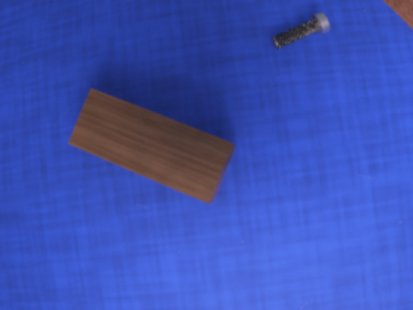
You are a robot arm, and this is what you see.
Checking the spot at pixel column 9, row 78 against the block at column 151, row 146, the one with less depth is the block at column 151, row 146.
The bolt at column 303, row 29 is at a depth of 26 cm.
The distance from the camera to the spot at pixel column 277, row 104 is 27 cm.
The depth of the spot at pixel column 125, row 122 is 25 cm.
